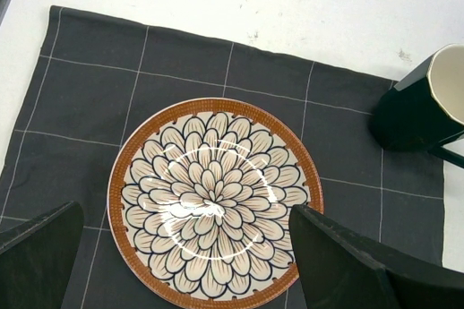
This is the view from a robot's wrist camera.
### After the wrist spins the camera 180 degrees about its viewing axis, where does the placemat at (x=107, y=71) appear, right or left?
right

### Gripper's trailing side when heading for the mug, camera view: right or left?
left

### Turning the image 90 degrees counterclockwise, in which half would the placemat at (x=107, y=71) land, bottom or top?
bottom

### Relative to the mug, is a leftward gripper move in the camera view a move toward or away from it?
away from

